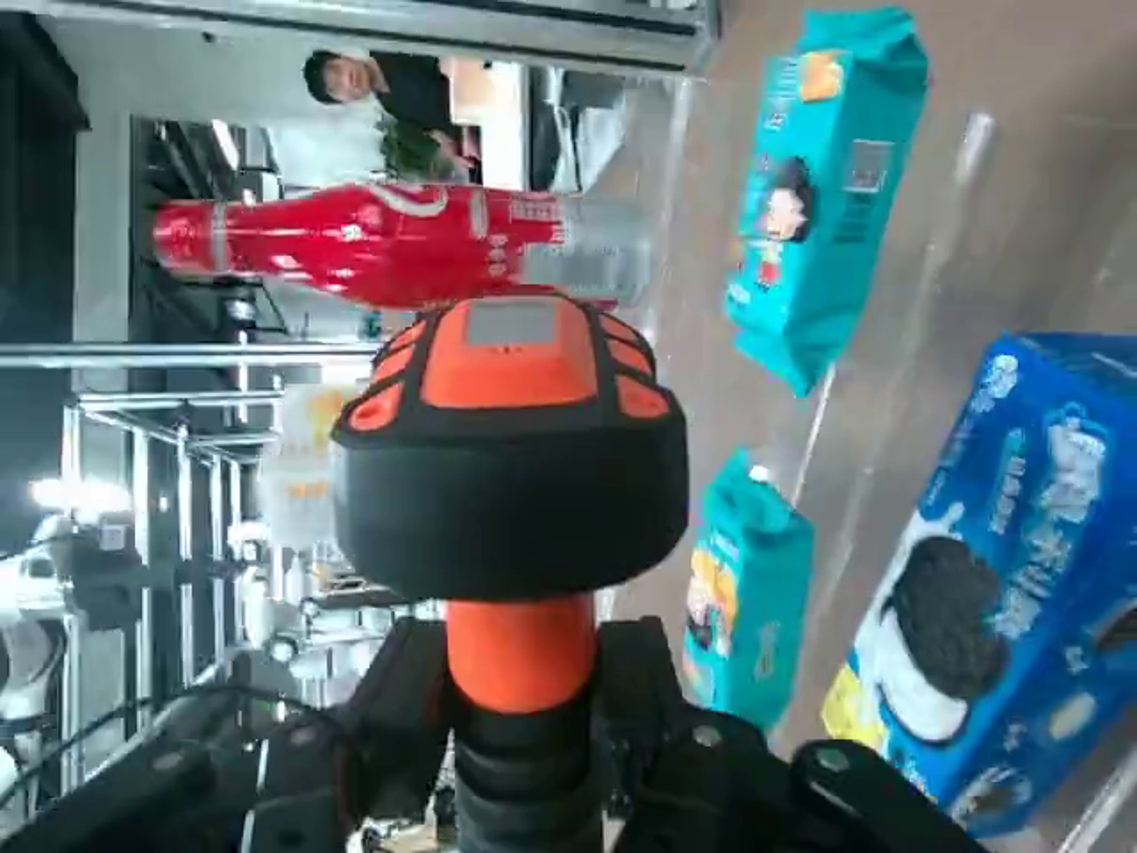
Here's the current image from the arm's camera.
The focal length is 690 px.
[request] Looking at the Coca-Cola, how wide is it? Tell me briefly.
[reply] About 4.8 centimeters across.
[request] How long does the Coca-Cola measure from end to end? Answer in a sentence.
[reply] My estimate is 18.9 centimeters.
